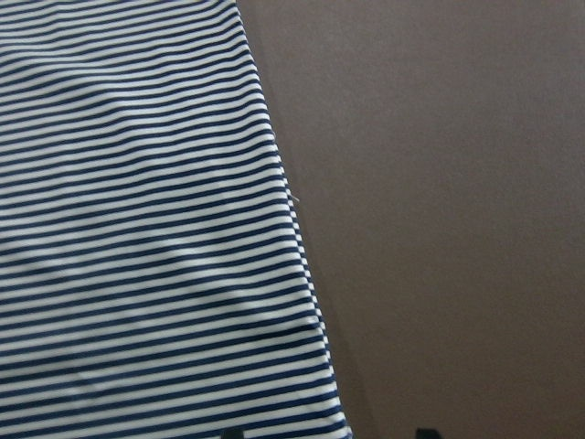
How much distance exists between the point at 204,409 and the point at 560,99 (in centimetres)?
24.2

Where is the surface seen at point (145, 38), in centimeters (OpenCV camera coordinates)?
(-8.5, -10.3, 24.3)

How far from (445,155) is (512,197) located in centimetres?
3.9

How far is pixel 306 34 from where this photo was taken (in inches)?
9.68

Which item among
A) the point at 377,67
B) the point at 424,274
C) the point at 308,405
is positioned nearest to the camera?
the point at 308,405

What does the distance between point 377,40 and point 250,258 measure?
0.14 metres

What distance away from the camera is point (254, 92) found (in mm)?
228

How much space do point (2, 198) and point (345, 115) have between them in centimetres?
18.7

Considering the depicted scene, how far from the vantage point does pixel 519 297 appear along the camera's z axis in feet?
0.67

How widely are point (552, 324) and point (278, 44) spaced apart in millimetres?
205

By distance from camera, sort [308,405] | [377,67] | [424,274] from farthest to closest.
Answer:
[377,67] > [424,274] > [308,405]

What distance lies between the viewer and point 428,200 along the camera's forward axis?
0.22 metres

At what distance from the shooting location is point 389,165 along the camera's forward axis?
223 millimetres

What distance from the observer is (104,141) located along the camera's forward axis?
226 millimetres

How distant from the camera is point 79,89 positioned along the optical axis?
0.23m

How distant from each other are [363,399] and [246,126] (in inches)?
5.78

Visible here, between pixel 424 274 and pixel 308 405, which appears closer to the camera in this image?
pixel 308 405

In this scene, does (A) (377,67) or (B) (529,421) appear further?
(A) (377,67)

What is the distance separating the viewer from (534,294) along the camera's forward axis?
0.20 metres

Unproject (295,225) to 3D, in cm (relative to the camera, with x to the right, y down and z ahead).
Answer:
(0.1, 0.4, 21.2)

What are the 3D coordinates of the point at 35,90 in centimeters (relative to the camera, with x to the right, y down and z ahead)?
(-14.4, -7.1, 23.5)

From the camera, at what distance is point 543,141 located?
223mm
